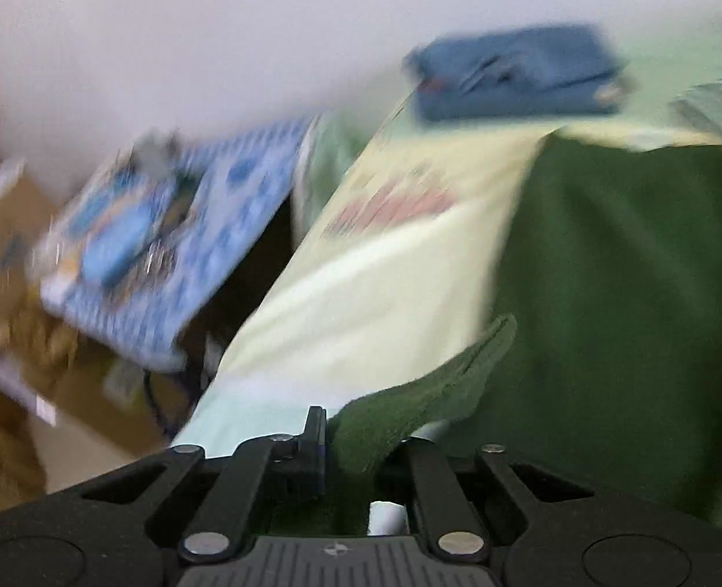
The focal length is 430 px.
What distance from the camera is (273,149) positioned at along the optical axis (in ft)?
2.15

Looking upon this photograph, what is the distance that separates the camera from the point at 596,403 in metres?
0.20

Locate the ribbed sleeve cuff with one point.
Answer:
(420, 400)

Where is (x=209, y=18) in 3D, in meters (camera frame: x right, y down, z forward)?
(-0.266, -0.506, 0.637)

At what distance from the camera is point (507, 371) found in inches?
9.36

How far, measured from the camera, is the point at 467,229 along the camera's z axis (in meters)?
0.34

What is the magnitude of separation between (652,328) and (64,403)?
139.4 cm

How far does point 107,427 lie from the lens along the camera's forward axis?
3.850 feet

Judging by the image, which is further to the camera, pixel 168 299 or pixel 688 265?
pixel 168 299

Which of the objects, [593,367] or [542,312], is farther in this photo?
[542,312]

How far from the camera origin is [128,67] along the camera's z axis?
2.560 feet

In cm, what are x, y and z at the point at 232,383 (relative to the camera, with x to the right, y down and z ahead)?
(-10.3, 7.3, 33.3)

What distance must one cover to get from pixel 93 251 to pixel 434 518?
2.453 feet

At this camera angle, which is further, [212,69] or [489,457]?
[212,69]

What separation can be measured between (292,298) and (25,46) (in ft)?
3.91

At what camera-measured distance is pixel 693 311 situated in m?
0.20

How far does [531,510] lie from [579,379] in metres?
0.18

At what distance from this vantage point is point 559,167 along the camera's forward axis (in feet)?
1.07
